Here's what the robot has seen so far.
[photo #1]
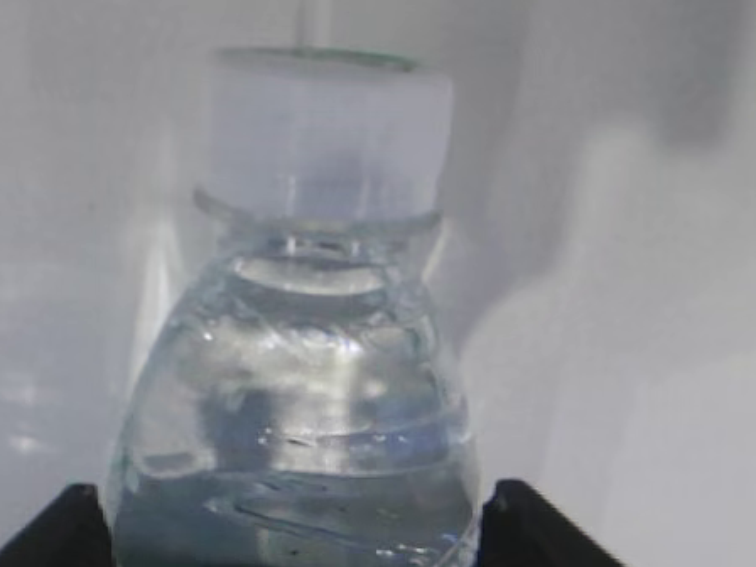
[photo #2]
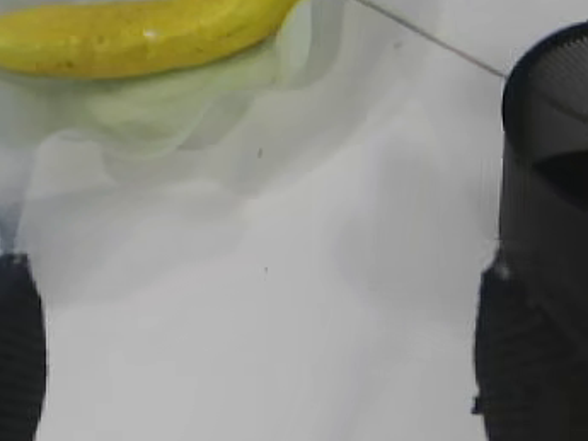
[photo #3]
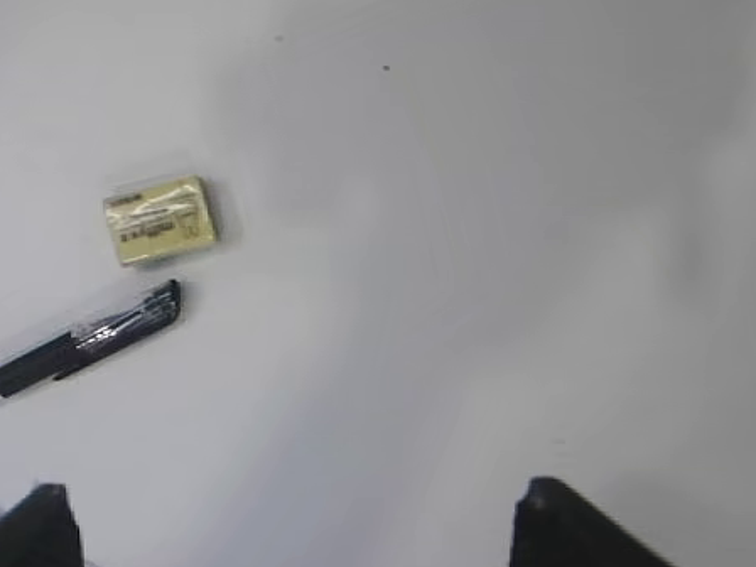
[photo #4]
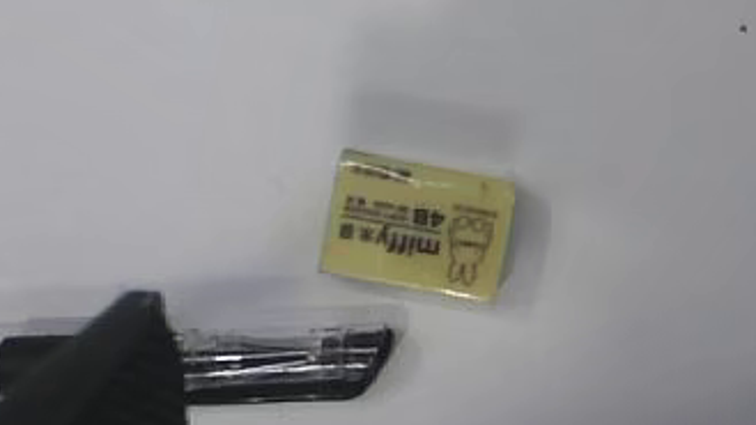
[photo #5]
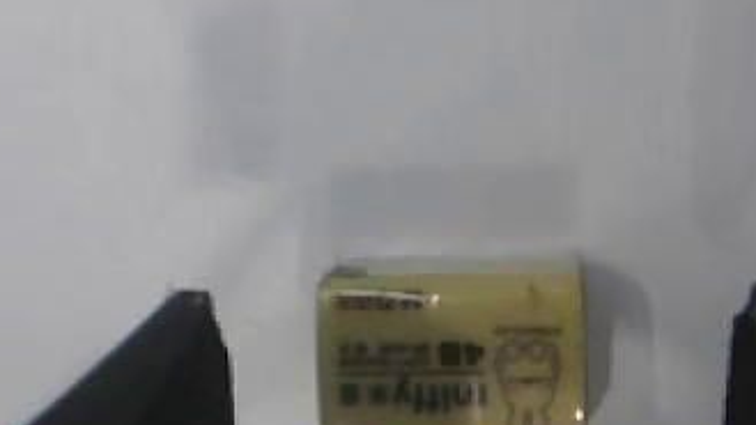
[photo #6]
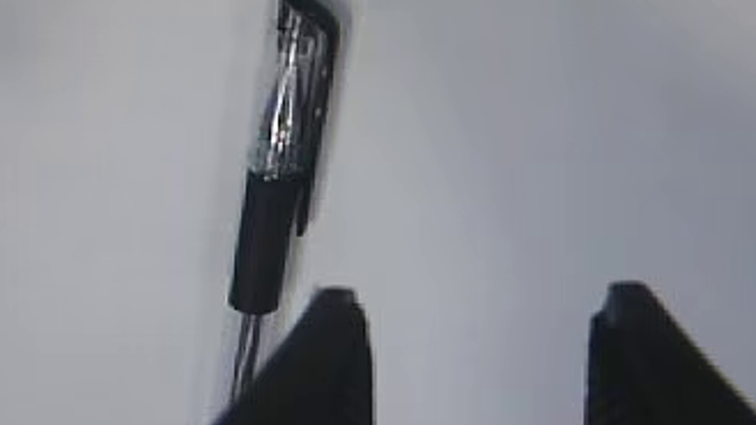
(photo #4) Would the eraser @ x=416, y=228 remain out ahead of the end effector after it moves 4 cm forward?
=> yes
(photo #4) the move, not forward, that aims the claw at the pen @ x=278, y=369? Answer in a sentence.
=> The alignment correction needed for the pen @ x=278, y=369 in the gripper's frame is 3.3 cm left and 5.6 cm down.
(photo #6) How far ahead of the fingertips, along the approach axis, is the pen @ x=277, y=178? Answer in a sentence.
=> The fingertips would come level with the pen @ x=277, y=178 after a forward move of 9.3 cm.
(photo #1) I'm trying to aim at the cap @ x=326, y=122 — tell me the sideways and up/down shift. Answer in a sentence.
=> The alignment correction needed for the cap @ x=326, y=122 in the gripper's frame is 0.6 cm right and 4.9 cm up.
